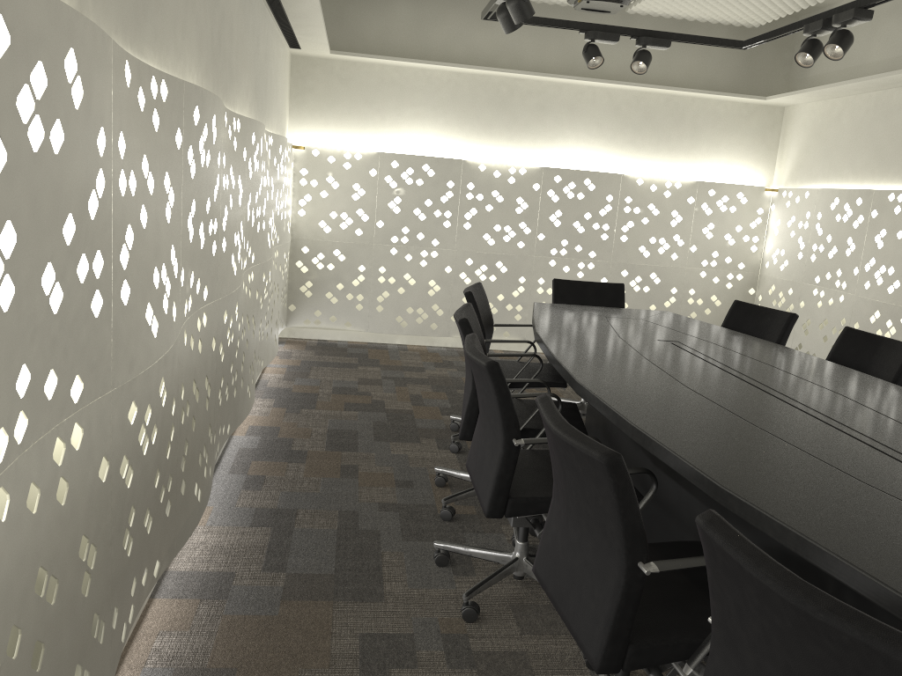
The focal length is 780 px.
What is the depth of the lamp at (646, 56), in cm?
414.6
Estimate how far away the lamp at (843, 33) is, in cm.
331.8
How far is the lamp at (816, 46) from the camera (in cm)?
353.5
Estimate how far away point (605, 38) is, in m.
4.036
